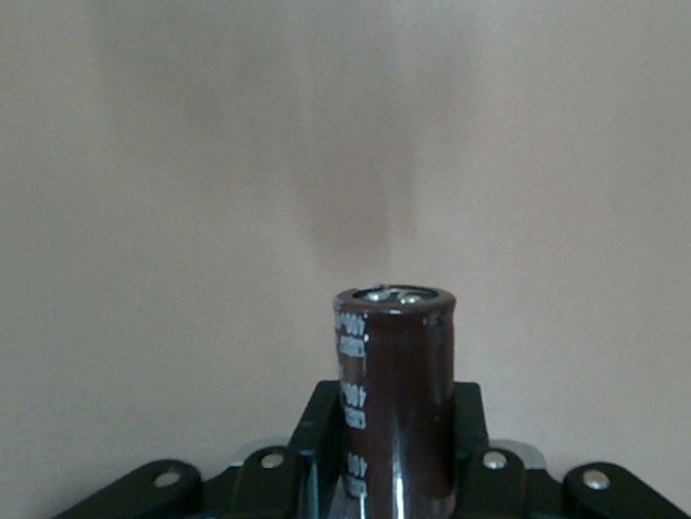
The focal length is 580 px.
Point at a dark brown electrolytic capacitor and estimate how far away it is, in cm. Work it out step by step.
Pixel: (396, 411)
Opposite edges: (345, 427), (453, 427)
Span in pixels = 453 - 345 = 108 px
Physical span ≈ 2.5 cm
Distance = focal length * physical span / span in pixels = 580 * 2.5 / 108 = 13.4 cm
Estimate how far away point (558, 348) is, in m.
0.249
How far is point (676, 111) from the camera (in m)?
0.236
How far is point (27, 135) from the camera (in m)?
0.218
